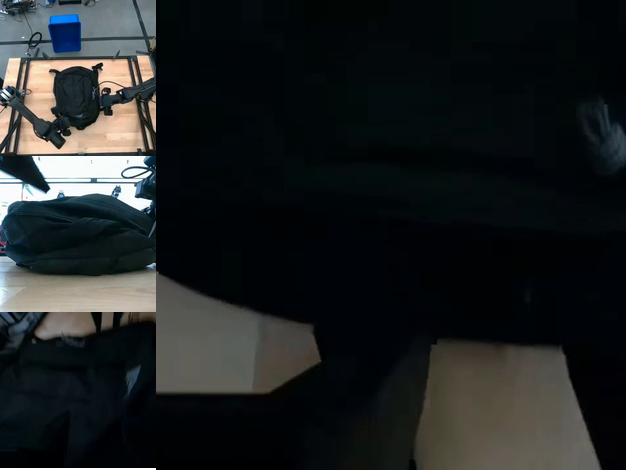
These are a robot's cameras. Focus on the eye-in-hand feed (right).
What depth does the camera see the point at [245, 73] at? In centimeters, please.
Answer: Roughly 17.5 cm
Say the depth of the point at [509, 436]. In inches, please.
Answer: Roughly 5.7 in
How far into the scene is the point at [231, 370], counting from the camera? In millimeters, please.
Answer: Roughly 155 mm
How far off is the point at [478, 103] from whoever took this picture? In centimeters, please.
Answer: Roughly 16.2 cm
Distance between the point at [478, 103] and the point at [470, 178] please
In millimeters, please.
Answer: Roughly 32 mm
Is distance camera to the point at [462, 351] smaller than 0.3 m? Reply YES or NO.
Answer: YES
